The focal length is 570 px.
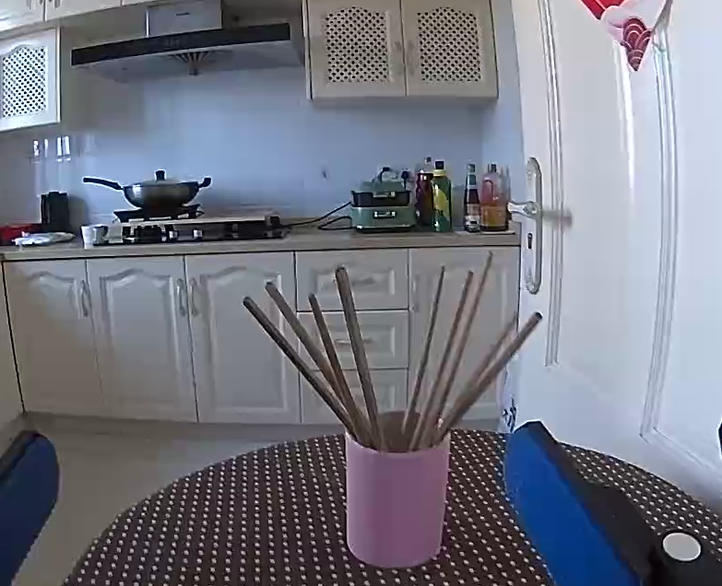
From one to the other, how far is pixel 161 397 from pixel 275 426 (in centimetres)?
45.6

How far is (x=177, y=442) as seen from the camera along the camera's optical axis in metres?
2.060

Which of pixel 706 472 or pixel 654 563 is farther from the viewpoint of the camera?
pixel 706 472

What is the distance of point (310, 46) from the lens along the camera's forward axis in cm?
211.0

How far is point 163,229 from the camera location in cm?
214.2

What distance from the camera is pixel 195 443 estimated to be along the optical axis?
2.064m

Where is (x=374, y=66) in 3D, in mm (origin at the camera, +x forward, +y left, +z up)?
(2138, -71, 886)

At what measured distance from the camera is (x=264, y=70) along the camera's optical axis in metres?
2.352

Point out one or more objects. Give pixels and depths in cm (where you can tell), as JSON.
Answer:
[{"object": "pink cup", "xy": [396, 498], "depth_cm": 40.6}, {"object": "chopsticks", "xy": [361, 364]}]

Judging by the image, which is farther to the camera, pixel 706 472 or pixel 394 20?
pixel 394 20

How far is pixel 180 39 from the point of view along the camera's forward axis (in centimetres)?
194.7

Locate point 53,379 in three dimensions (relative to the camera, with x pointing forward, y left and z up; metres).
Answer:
(2.085, 1.241, -0.364)

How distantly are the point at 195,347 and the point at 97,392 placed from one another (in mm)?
482

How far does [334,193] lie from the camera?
2480mm

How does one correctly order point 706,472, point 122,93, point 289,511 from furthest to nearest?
point 122,93 > point 706,472 > point 289,511

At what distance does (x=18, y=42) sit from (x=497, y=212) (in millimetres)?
2171

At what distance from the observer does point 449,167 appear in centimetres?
244.1

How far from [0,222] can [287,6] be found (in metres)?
1.758
